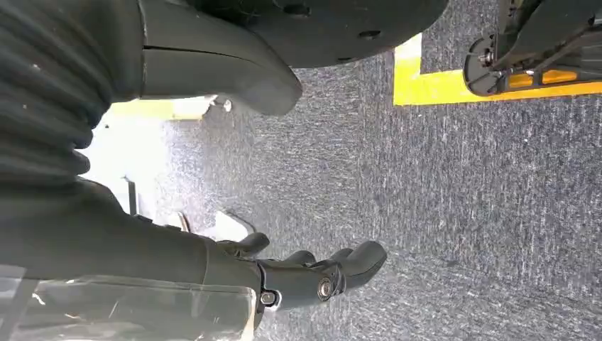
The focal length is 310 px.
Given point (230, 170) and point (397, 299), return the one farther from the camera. point (230, 170)
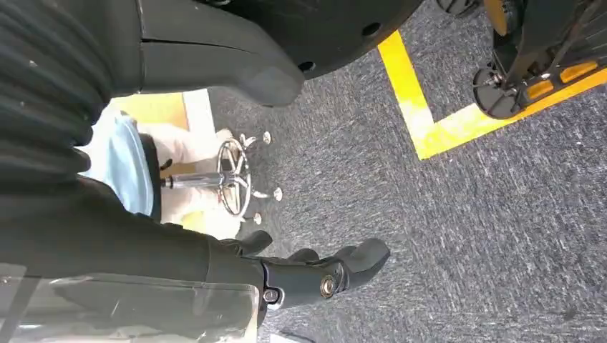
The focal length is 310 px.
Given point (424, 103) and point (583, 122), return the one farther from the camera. point (424, 103)
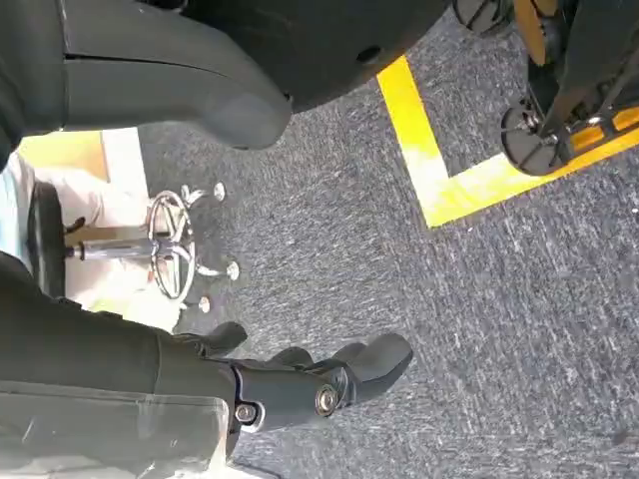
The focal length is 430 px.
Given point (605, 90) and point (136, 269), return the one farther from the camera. point (136, 269)
